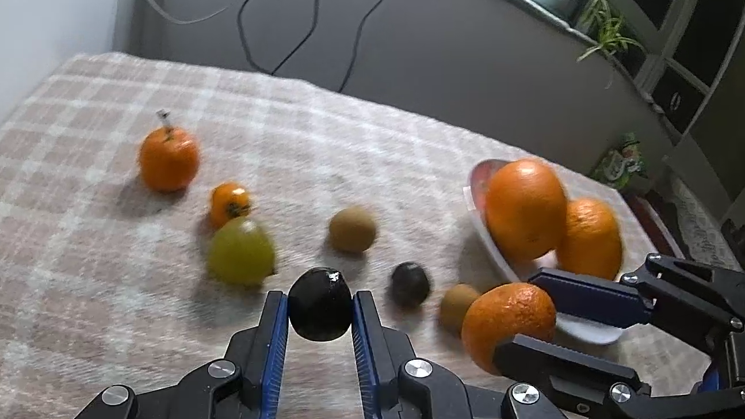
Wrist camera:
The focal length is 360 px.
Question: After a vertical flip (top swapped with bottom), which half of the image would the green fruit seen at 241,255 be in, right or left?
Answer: left

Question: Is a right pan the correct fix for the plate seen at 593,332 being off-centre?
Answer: yes

